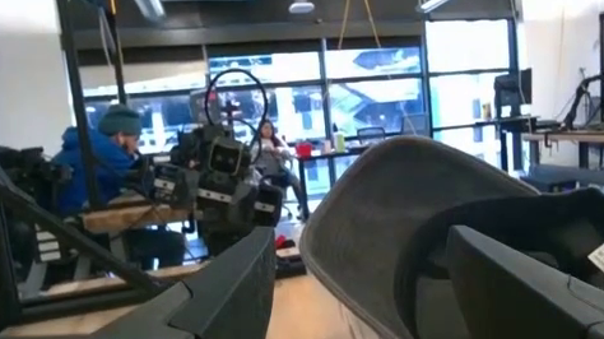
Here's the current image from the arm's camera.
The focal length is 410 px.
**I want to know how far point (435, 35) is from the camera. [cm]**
492.3 cm, roughly.

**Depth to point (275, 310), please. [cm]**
Roughly 64.0 cm.

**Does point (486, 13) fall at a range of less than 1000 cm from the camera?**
Yes.

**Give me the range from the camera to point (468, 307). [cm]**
Its depth is about 9.0 cm.

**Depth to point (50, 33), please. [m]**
Maybe 3.917 m.

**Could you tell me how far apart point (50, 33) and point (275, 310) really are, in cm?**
Estimated: 421.5 cm.

